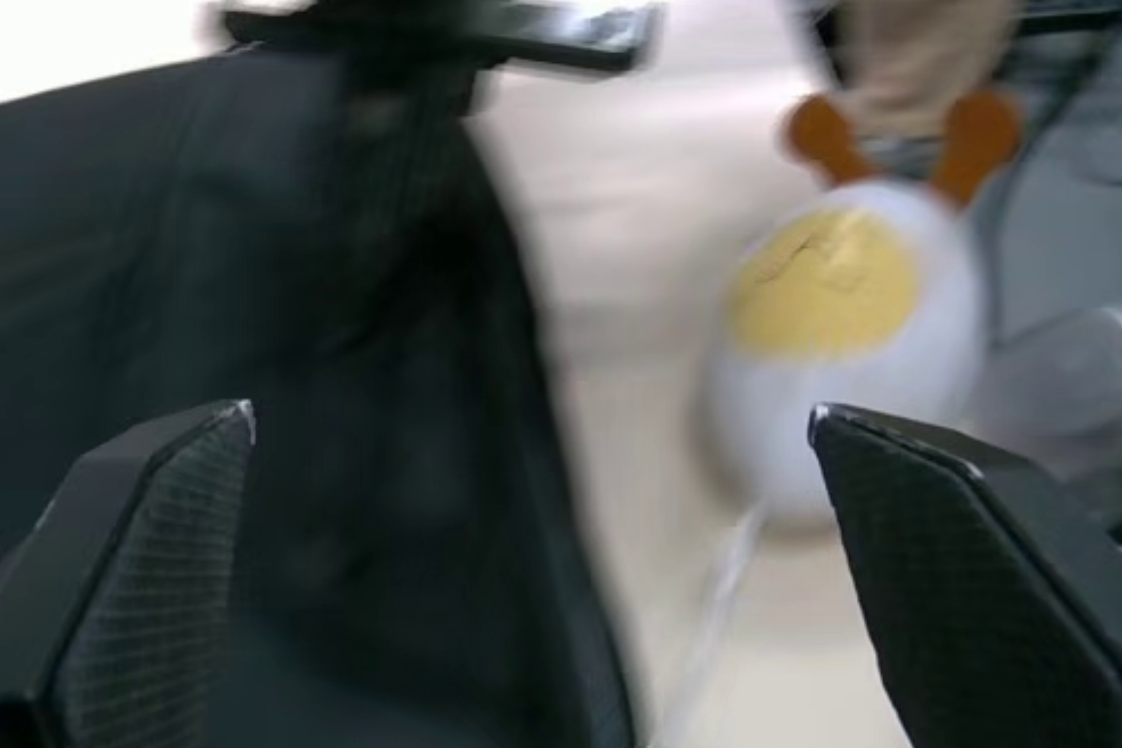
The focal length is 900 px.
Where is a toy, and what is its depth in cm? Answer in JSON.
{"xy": [858, 304], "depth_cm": 21.3}
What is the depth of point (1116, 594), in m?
0.063
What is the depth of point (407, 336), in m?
0.252
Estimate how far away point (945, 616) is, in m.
0.076
